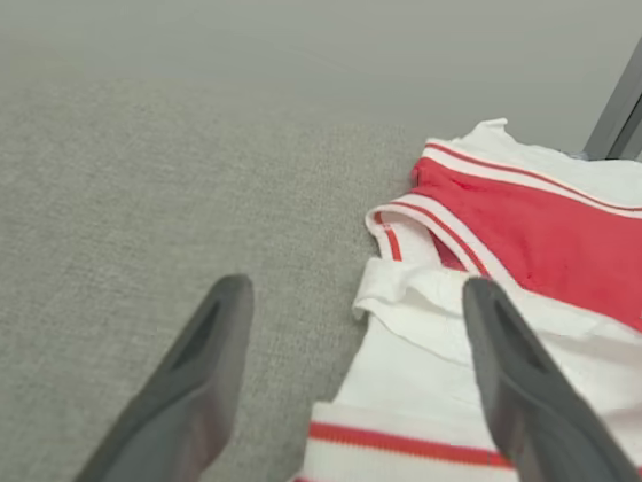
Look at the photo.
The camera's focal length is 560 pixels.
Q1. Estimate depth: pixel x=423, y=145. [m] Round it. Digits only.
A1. 0.31

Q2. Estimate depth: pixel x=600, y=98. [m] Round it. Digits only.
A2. 0.58

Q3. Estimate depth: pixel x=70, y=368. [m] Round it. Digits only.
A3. 0.17

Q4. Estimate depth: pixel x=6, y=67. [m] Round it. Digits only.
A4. 0.31

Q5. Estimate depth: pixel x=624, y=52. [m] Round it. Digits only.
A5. 0.55

